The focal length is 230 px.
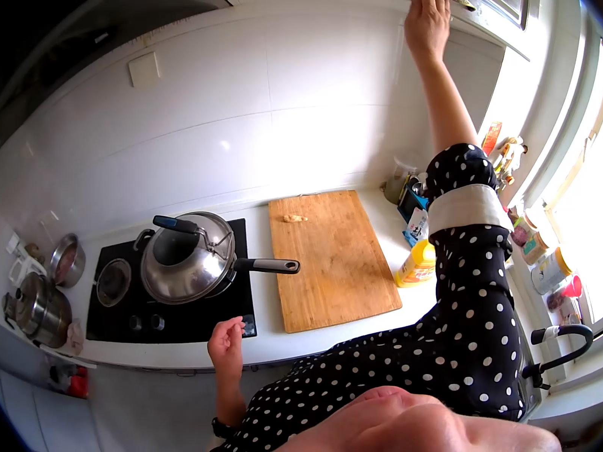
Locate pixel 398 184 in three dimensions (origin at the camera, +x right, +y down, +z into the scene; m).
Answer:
(0.397, -0.171, 0.881)

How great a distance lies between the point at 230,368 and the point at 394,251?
622mm

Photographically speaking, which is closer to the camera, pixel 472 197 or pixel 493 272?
pixel 493 272

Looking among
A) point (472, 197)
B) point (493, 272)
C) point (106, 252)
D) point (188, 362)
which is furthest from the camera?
point (106, 252)

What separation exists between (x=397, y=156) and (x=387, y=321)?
0.583 m

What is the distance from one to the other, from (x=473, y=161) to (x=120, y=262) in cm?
109.3

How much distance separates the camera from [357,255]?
72.3cm

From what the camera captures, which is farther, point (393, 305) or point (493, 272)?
point (393, 305)

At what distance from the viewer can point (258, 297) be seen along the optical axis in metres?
0.674

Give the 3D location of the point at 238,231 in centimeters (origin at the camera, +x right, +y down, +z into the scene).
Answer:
(-24.0, 2.1, 85.8)

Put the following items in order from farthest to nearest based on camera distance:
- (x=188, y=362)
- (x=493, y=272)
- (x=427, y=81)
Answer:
(x=188, y=362), (x=427, y=81), (x=493, y=272)

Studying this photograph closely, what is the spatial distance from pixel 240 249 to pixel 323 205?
0.342m

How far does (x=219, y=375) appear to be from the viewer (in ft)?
1.014

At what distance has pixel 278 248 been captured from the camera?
29.15 inches

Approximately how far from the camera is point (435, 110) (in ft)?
0.766

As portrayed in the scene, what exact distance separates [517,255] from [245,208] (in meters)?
1.148

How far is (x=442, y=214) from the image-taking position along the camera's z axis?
24.8cm

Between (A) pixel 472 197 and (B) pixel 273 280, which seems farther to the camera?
(B) pixel 273 280

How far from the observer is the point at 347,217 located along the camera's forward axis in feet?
2.687

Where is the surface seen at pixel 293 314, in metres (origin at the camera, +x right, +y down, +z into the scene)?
(-0.022, 0.244, 0.606)

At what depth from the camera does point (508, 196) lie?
71.3cm

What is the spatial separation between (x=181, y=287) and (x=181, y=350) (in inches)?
8.04

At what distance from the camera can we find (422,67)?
225 mm
